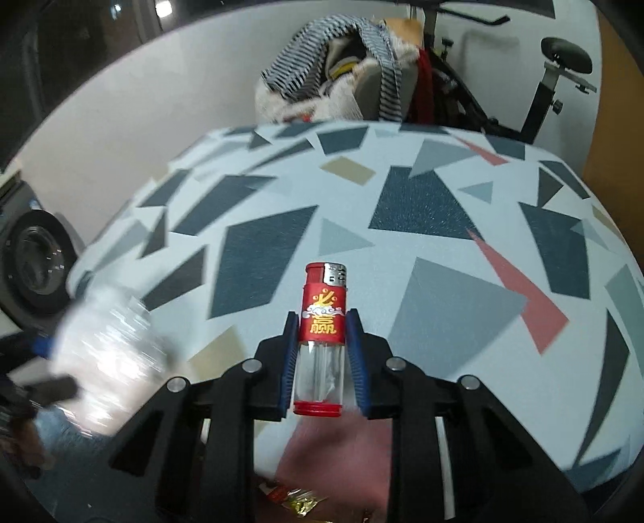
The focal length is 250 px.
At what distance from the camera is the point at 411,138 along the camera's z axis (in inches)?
15.16

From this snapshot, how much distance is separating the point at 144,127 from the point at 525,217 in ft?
4.281

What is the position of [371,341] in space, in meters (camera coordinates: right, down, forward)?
(0.020, 0.034, 0.095)

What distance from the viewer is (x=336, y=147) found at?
1.293 feet

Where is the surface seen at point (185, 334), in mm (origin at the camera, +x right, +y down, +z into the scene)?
(-120, 67, 188)

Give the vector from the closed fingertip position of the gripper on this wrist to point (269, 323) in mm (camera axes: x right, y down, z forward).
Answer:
(-42, 14, 56)

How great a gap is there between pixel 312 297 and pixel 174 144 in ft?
3.874

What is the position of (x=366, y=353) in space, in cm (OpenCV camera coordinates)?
(1.7, 3.6, 8.7)

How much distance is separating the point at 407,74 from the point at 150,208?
80.3 centimetres

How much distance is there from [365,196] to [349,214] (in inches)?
1.46

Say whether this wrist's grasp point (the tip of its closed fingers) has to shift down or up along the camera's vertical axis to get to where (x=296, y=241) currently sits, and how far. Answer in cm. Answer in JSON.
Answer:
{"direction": "up", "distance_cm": 5.3}

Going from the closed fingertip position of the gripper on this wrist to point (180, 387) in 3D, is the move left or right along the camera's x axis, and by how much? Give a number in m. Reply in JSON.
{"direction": "left", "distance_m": 0.048}

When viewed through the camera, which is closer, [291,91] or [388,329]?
[388,329]

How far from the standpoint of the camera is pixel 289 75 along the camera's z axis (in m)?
0.730

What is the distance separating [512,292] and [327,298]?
161mm

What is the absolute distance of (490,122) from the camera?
56.5 cm

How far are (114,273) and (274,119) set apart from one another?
77.9 centimetres

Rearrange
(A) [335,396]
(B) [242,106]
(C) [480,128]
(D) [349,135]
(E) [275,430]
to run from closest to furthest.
(A) [335,396]
(E) [275,430]
(D) [349,135]
(C) [480,128]
(B) [242,106]

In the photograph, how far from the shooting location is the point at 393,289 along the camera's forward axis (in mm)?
189

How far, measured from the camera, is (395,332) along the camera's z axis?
6.45 inches

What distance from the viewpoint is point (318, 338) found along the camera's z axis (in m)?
0.113

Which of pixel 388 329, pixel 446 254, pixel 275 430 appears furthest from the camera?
pixel 446 254

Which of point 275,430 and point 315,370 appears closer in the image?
point 315,370

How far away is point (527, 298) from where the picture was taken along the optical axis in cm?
15.3

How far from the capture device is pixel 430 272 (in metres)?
0.192

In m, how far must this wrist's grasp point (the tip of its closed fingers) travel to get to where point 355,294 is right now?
0.068

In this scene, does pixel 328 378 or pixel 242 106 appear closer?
pixel 328 378
